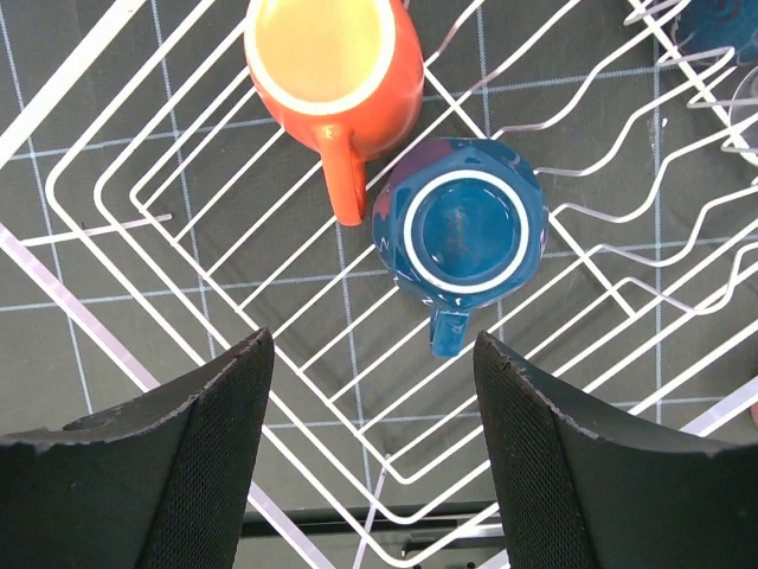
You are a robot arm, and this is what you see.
The fingertips would draw level with the blue mug after a forward move of 48 mm.
The horizontal offset in the image from the tool tip to the blue mug is 33 mm right.
